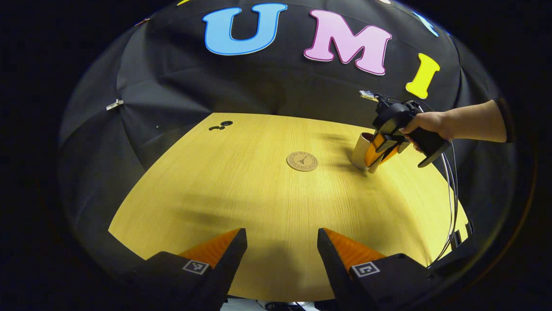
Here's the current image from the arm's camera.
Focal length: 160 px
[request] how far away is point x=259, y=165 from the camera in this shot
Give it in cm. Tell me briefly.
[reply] Roughly 41.0 cm.
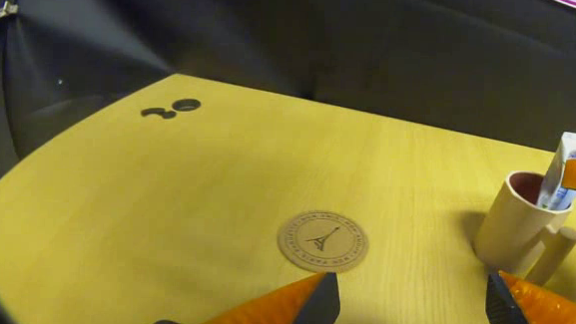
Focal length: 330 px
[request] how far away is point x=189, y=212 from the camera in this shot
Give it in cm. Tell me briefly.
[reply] Roughly 33.6 cm.
